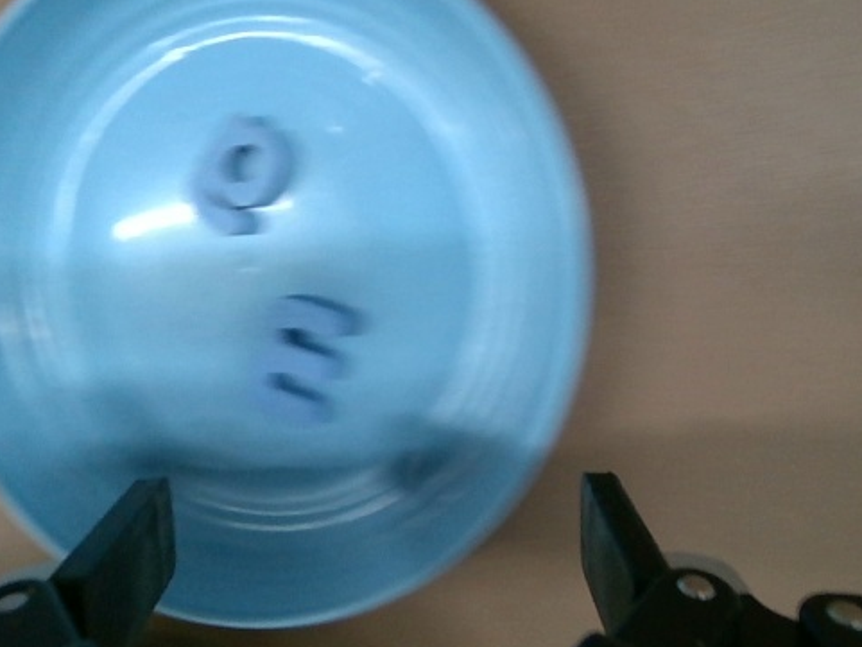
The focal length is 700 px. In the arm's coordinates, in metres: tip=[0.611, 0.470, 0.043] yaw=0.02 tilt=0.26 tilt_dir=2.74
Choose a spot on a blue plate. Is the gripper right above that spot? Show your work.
Blue plate: pixel (253, 246)
Spot straight below the gripper: (405, 451)
Error right in the image ≈ -0.047 m
Error up in the image ≈ 0.056 m
Image right, in the arm's axes = (cos(yaw), sin(yaw)) = (cos(0.02), sin(0.02)) = (1.000, 0.020)
Image up, in the arm's axes = (-sin(yaw), cos(yaw)) = (-0.020, 1.000)
Move = error right · image right + error up · image up = -0.047 · (1.000, 0.020) + 0.056 · (-0.020, 1.000) = (-0.048, 0.055) m
New position = tip + move = (0.611, 0.470) + (-0.048, 0.055) = (0.563, 0.525) m
Distance to move = √((-0.048)² + 0.055²) = 0.073 m
Lined up (within 0.02 m)? 0.073 ≥ 0.02, so no
